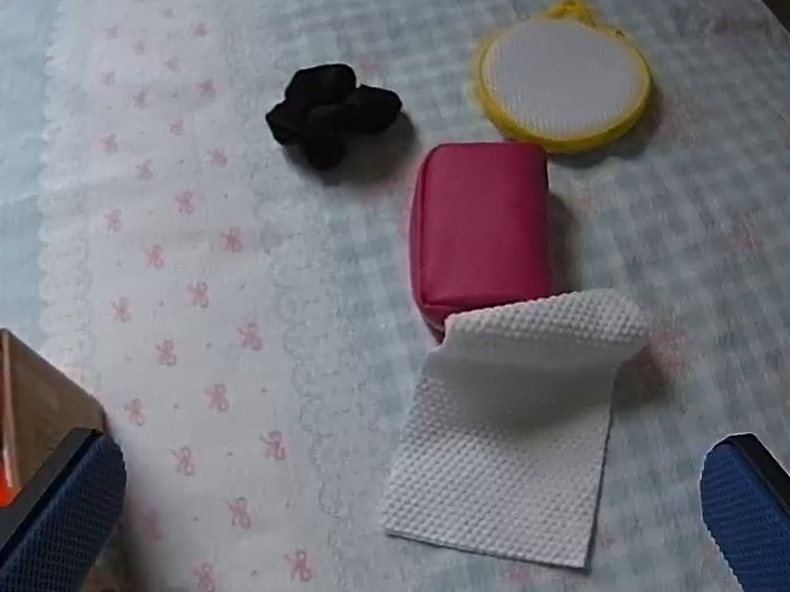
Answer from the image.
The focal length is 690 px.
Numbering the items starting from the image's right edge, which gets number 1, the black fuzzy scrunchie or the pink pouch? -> the pink pouch
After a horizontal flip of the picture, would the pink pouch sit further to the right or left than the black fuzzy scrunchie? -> left
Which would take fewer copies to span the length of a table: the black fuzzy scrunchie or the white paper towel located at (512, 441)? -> the white paper towel
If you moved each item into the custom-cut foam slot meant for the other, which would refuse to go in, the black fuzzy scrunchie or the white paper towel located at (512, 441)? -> the white paper towel
